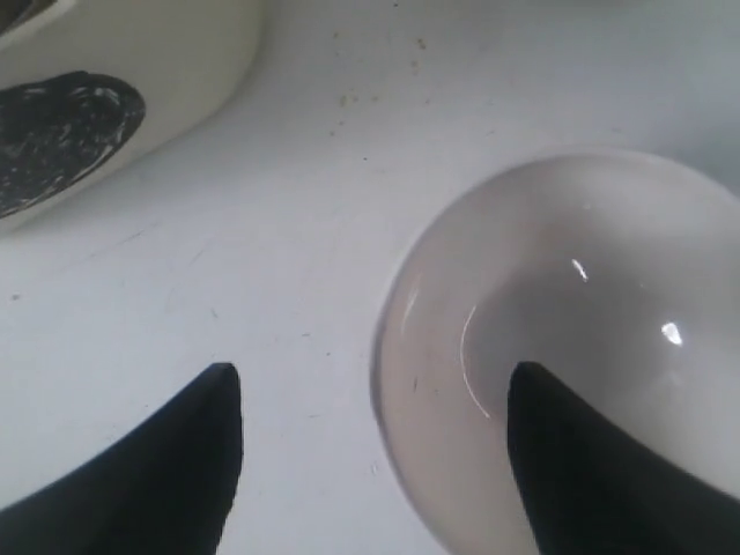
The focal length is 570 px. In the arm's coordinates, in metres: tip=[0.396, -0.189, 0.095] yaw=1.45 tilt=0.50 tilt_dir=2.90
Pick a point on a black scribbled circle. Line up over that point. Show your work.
Black scribbled circle: pixel (67, 121)
Going straight down, the gripper lands at: (357, 374)
Offset right in the picture: about -0.071 m
Offset up in the picture: about 0.063 m
Picture right, in the arm's axes = (cos(yaw), sin(yaw)) = (cos(1.45), sin(1.45)) = (0.121, 0.993)
Picture up, in the arm's axes = (-sin(yaw), cos(yaw)) = (-0.993, 0.121)
Move = offset right * picture right + offset up * picture up = -0.071 * (0.121, 0.993) + 0.063 * (-0.993, 0.121) = (-0.071, -0.063) m
Goal = tip + move = (0.396, -0.189) + (-0.071, -0.063) = (0.325, -0.252) m
Distance to move = sqrt((-0.071)^2 + (-0.063)^2) = 0.095 m
Lined up before the move (within 0.02 m)? 0.095 >= 0.02, so no
